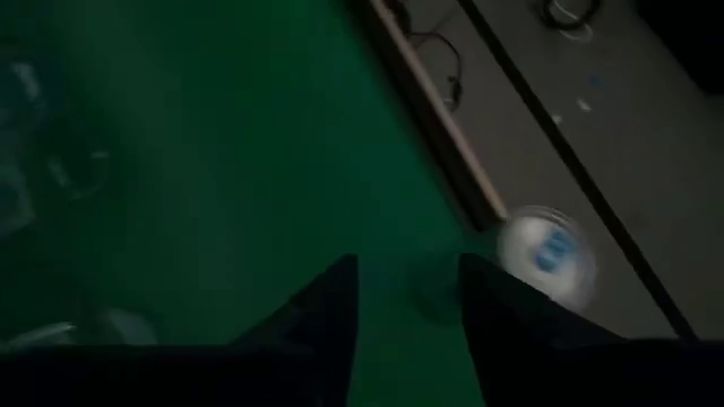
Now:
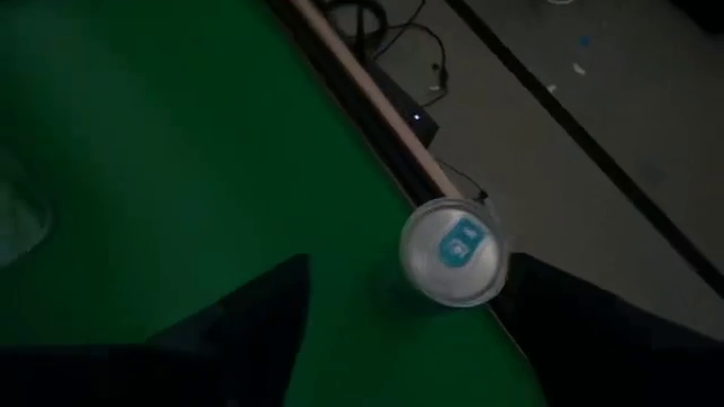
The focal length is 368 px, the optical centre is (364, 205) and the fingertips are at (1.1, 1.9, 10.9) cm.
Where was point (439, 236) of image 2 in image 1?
[533, 242]
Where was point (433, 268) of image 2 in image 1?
[526, 270]
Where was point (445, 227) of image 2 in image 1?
[538, 235]
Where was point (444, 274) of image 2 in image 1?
[535, 276]
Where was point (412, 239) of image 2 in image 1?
[506, 240]
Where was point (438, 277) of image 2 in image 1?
[529, 279]
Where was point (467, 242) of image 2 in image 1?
[556, 251]
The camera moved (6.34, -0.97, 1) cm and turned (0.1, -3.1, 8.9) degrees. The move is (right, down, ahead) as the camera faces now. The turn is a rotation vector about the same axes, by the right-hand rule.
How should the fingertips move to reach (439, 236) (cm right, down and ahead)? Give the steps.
Same point in image 1: (533, 242)
Lens distortion: small
Corrected for the turn = (533, 242) rotated by (-0.1, 3.1, -8.9) degrees = (562, 215)
Parallax in x = 562 - 439 = 123 px
Pixels from centre = 562 - 364 = 198 px
Depth = (focal length * move right - pixels from centre * move ahead) / parallax = (368 * 6.34 - 198 * 1) / 123 = (2333.12 - 198) / 123 = 2135.12 / 123 = 17.4 cm
Right of the camera = (x - centre x) * depth / focal length = (439 - 364) * 17.4 / 368 = 3.5 cm
Down from the camera = (y - centre y) * depth / focal length = (236 - 205) * 17.4 / 368 = 1.5 cm
From the fingertips = (right, down, depth) - fingertips = (3.5, 1.5, 17.4) - (1.1, 1.9, 10.9) = (2.4, -0.4, 6.5) cm
Would closing now pinch that exact spot? no
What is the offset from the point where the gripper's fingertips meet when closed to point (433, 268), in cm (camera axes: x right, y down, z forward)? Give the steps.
Same point in image 1: (526, 270)
Lens distortion: small
Corrected for the turn = (526, 270) rotated by (-0.1, 3.1, -8.9) degrees = (559, 244)
Parallax in x = 559 - 433 = 126 px
Pixels from centre = 559 - 364 = 195 px
Depth = (focal length * move right - pixels from centre * move ahead) / parallax = (368 * 6.34 - 195 * 1) / 126 = (2333.12 - 195) / 126 = 2138.12 / 126 = 17.0 cm
Right of the camera = (x - centre x) * depth / focal length = (433 - 364) * 17.0 / 368 = 3.2 cm
Down from the camera = (y - centre y) * depth / focal length = (268 - 205) * 17.0 / 368 = 2.9 cm
From the fingertips = (right, down, depth) - fingertips = (3.2, 2.9, 17.0) - (1.1, 1.9, 10.9) = (2.1, 1.0, 6.1) cm
Would closing now pinch that exact spot? no
